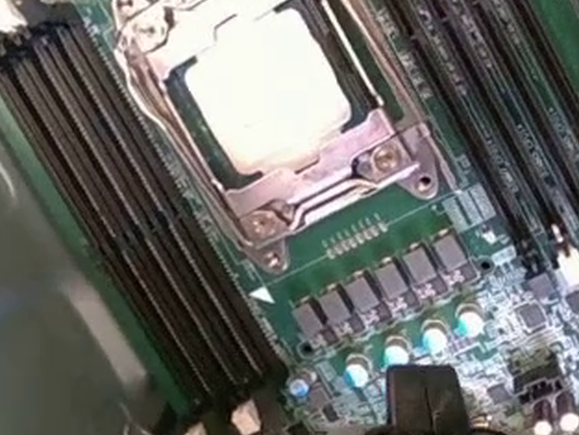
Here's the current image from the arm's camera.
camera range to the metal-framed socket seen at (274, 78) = 221 mm
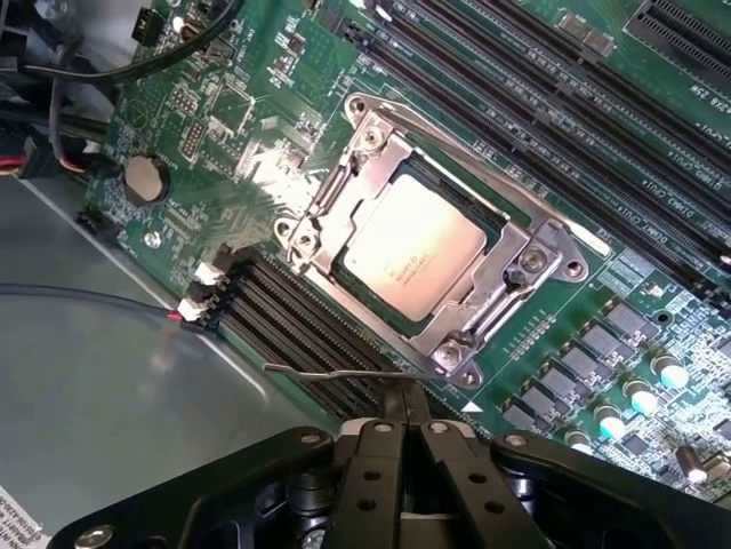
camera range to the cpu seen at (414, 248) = 161 mm
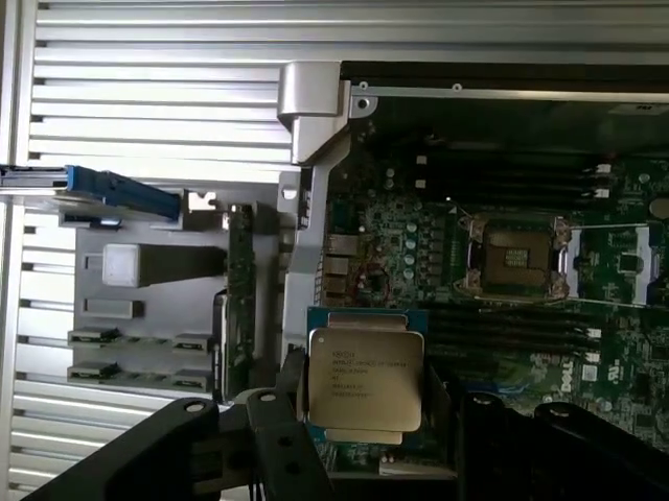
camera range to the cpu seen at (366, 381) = 137 mm
